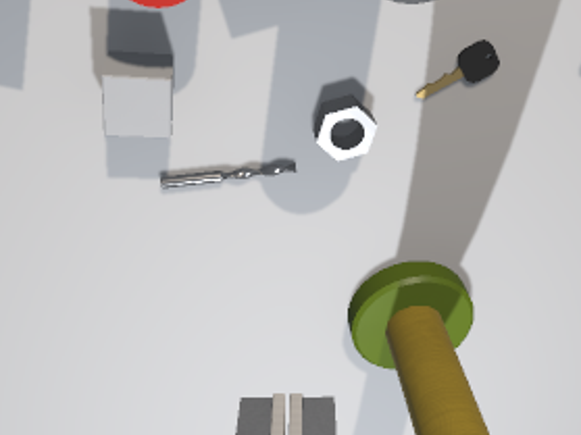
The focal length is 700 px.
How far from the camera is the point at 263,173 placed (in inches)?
16.86

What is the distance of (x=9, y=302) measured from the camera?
0.472 meters

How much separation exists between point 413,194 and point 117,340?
22.9 centimetres

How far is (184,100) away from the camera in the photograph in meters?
0.403

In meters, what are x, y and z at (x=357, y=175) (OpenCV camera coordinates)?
(0.043, -0.027, 0.445)

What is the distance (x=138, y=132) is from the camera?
373 mm

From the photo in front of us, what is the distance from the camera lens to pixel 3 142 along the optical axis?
0.406 meters

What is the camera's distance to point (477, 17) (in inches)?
15.44

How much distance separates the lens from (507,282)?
51.2cm

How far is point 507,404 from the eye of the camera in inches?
23.29

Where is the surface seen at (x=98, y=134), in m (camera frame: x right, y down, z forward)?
(-0.110, -0.048, 0.410)

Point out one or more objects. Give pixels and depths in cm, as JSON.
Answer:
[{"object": "block", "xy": [138, 94], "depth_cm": 36.1}, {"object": "key", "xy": [467, 67], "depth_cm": 40.6}, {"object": "nut", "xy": [350, 140], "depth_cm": 42.1}]
